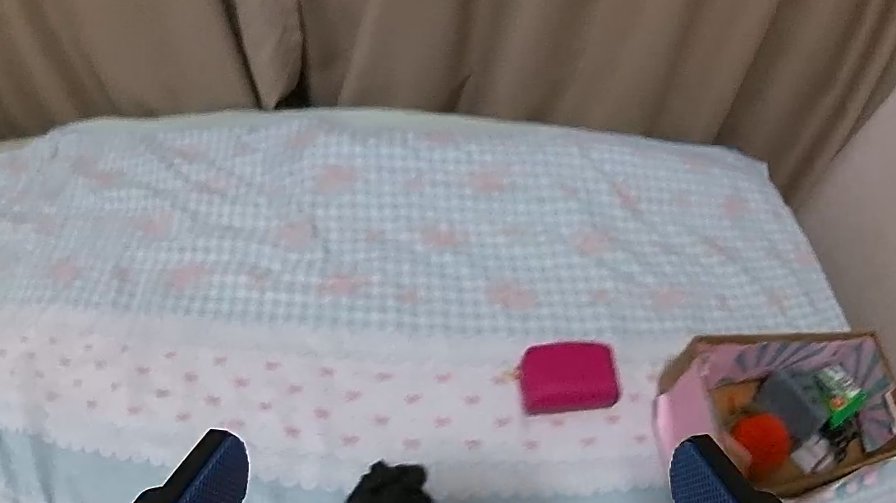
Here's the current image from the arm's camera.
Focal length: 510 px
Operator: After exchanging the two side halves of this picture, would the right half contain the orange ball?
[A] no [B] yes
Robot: A
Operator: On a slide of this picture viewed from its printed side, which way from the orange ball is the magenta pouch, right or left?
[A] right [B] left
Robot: B
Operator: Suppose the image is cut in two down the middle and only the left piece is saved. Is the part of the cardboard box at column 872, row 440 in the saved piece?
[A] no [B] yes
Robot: A
